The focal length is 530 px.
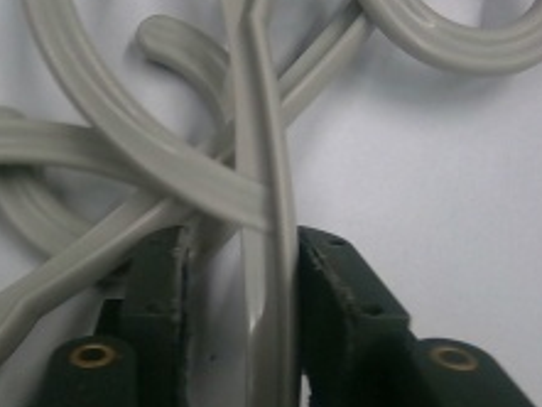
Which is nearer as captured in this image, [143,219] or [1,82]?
[143,219]

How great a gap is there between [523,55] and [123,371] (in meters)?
0.126

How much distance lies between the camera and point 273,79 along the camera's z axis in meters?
0.097

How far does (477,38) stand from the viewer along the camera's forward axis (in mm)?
139

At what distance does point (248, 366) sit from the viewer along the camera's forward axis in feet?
0.277

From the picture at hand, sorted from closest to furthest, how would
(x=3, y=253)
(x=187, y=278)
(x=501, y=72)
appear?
(x=187, y=278) < (x=3, y=253) < (x=501, y=72)

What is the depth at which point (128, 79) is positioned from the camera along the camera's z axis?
0.134 metres

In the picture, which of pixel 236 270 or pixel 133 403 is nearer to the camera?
pixel 133 403

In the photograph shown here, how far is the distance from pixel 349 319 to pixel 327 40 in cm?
8.7

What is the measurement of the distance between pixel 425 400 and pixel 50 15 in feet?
0.316

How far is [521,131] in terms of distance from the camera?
14.9cm

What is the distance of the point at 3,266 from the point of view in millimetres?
113

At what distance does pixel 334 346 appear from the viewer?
7.6cm

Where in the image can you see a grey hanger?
(268, 263)

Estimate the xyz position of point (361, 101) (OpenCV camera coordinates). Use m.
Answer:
(0.023, -0.026, 0.144)

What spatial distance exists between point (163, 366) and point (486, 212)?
0.324 feet

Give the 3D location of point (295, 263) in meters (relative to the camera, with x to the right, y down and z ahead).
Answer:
(0.004, 0.010, 0.090)

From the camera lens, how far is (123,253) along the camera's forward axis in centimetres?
9.7
